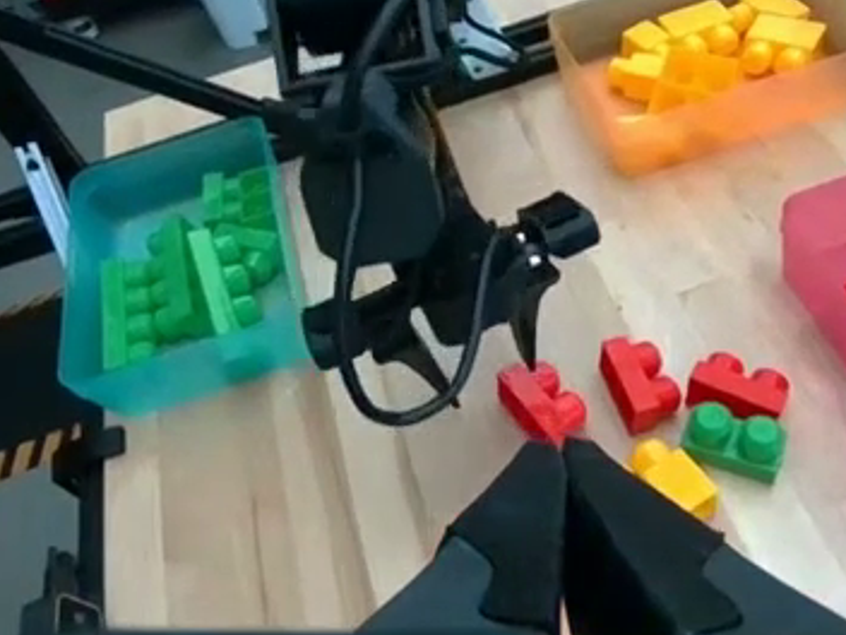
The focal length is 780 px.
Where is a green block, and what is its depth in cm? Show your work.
Pixel: (736, 446)
Opposite edges: (687, 423), (782, 456)
Size in the image = √((782 − 687)² + (456 − 423)²) = 101 px
Physical size ≈ 6.2 cm
Depth = focal length × physical size ÷ size in the image = 780 × 6.2 ÷ 101 = 47.9 cm
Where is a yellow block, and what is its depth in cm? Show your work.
Pixel: (666, 460)
Opposite edges: (637, 446), (715, 502)
Size in the image = √((715 − 637)² + (502 − 446)²) = 96 px
Physical size ≈ 5.9 cm
Depth = focal length × physical size ÷ size in the image = 780 × 5.9 ÷ 96 = 47.9 cm
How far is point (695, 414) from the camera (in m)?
0.51
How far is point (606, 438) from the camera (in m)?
0.55
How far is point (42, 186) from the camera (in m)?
0.69
